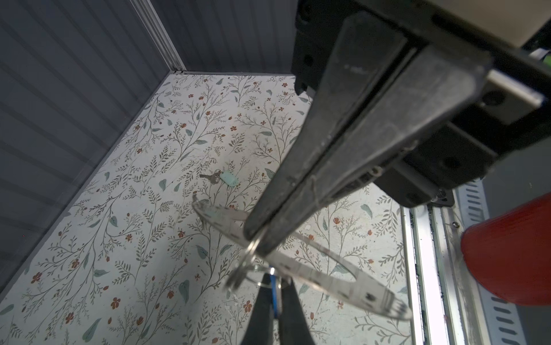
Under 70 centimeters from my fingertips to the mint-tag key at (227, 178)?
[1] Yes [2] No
[1]
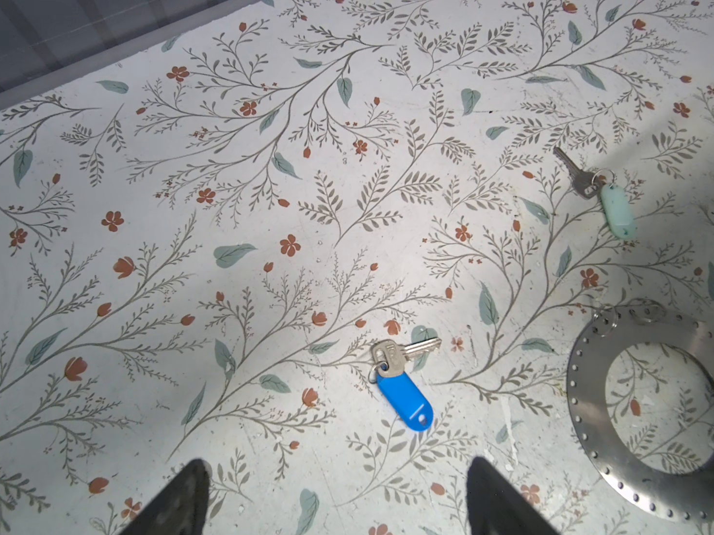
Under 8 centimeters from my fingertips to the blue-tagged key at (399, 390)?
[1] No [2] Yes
[1]
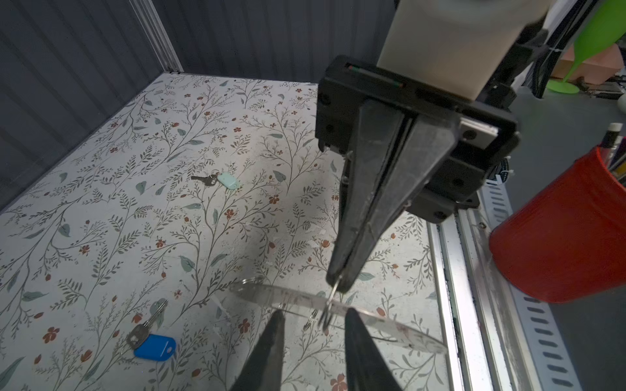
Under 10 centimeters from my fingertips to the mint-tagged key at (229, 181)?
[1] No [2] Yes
[1]
